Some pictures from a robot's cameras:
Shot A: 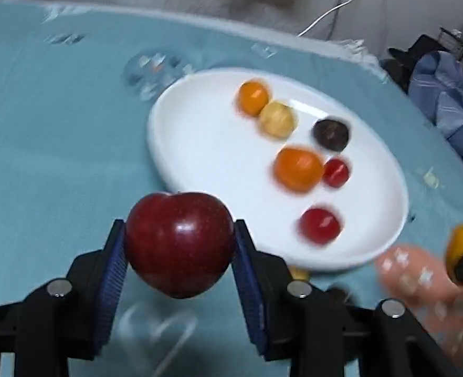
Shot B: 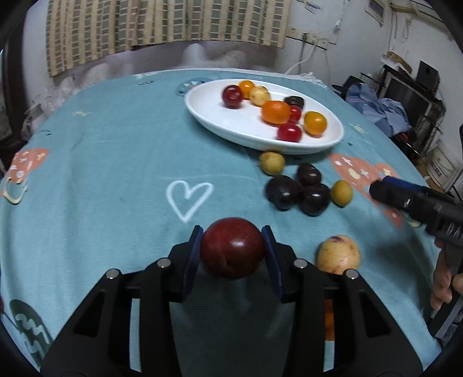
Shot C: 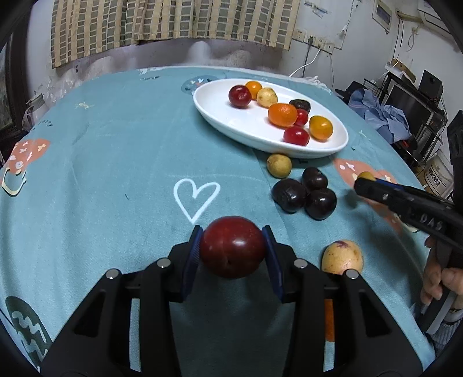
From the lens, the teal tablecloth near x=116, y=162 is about 16.6 centimeters away.
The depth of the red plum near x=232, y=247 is 9.3 centimeters.
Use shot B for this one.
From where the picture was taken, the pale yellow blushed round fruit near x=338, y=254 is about 10.4 centimeters away.
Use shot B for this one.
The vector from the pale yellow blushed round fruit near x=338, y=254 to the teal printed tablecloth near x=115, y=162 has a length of 23.6 centimeters.
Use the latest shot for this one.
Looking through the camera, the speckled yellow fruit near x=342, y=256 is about 10.5 centimeters away.
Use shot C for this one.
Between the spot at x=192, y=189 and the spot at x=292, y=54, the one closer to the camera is the spot at x=192, y=189.
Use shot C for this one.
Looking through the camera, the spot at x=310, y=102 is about 31.9 centimeters away.
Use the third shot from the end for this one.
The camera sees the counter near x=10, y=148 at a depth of 22.2 centimeters.
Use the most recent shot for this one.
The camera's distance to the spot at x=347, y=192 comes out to 18.5 centimeters.
